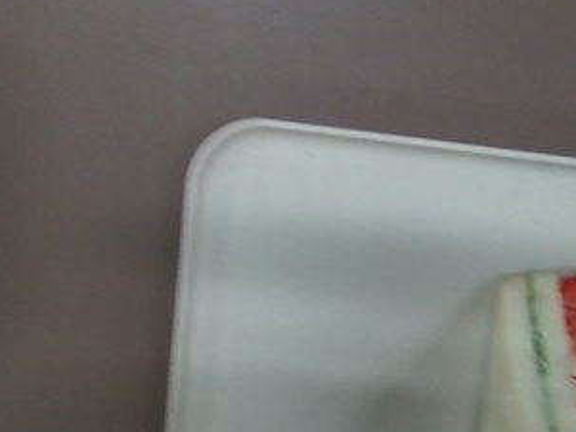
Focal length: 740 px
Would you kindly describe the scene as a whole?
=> A pale tray with a rounded corner and a raised rim rests on a plain brownish surface. At the lower right, partly out of view, is a layered item in cream, green and red that resembles a sandwich or a slice of cake. The image is somewhat blurry.
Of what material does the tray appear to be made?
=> Apparently smooth plastic
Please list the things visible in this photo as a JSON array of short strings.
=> ["pale tray with a rounded corner", "layered item in cream, green and red", "plain brownish surface"]
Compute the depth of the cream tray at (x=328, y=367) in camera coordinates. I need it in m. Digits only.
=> 0.364
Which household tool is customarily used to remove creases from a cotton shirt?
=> A clothes iron
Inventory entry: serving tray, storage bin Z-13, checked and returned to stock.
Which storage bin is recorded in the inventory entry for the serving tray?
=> The serving tray is recorded in storage bin Z-13.
